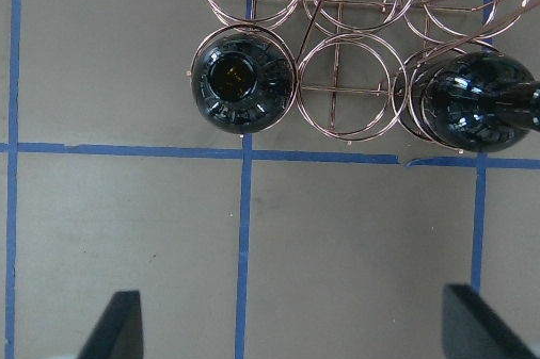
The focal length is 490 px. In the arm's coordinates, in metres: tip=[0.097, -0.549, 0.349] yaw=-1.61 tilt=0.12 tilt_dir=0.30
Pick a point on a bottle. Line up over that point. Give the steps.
Bottle: at (476, 100)
Where the gripper would land: (279, 179)
Error right in the picture ≈ 0.127 m
Error up in the picture ≈ 0.070 m
Picture right, in the arm's axes = (cos(yaw), sin(yaw)) = (cos(-1.61), sin(-1.61)) = (-0.039, -0.999)
Picture up, in the arm's axes = (-sin(yaw), cos(yaw)) = (0.999, -0.039)
Move = error right · picture right + error up · picture up = 0.127 · (-0.039, -0.999) + 0.070 · (0.999, -0.039) = (0.065, -0.130) m
Target = tip + move = (0.097, -0.549) + (0.065, -0.130) = (0.162, -0.679) m
Length of the move = √(0.065² + (-0.130)²) = 0.145 m
Lined up already (within 0.02 m)? 0.145 ≥ 0.02, so no
